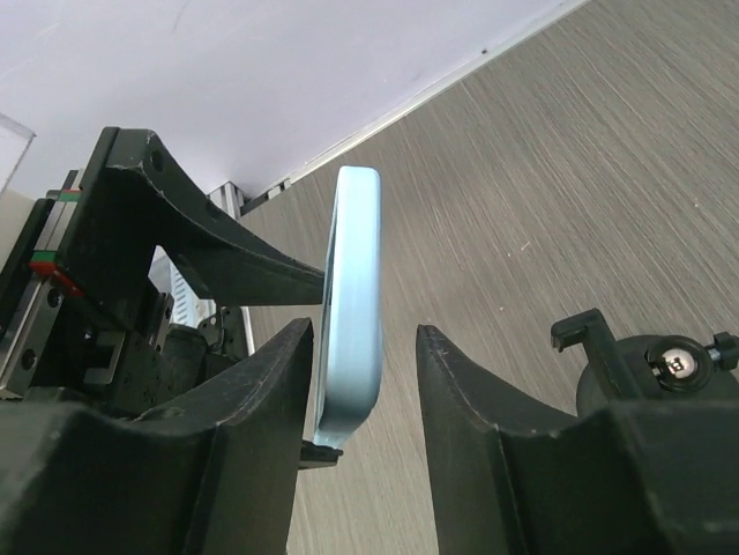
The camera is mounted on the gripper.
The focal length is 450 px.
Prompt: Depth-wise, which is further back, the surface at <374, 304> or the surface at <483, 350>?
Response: the surface at <483, 350>

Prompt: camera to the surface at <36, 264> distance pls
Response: 13.5 cm

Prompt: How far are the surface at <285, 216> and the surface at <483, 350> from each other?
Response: 32.6 cm

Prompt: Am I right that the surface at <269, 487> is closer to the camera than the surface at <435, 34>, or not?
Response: yes

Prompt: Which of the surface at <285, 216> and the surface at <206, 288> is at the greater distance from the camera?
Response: the surface at <285, 216>

